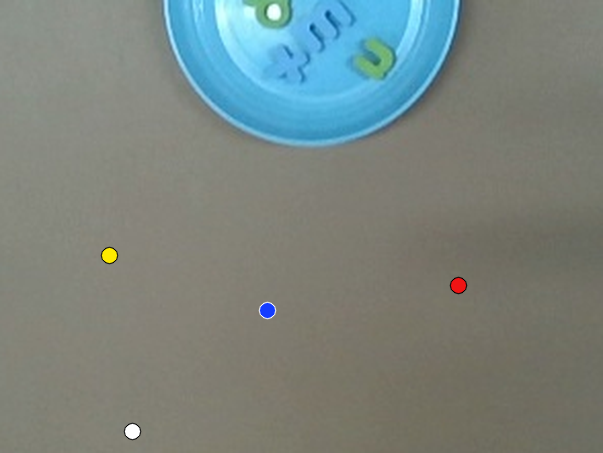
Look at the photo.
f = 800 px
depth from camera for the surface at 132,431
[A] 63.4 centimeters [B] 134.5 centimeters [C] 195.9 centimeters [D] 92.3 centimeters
A
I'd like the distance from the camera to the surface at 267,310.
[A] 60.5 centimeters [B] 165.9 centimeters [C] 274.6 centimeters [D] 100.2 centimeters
A
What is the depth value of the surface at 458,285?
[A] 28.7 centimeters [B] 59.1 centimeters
B
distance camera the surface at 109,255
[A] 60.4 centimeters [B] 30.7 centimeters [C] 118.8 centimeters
A
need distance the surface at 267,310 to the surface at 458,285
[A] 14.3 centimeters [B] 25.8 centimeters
A
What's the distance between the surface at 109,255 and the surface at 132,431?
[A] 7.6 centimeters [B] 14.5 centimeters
B
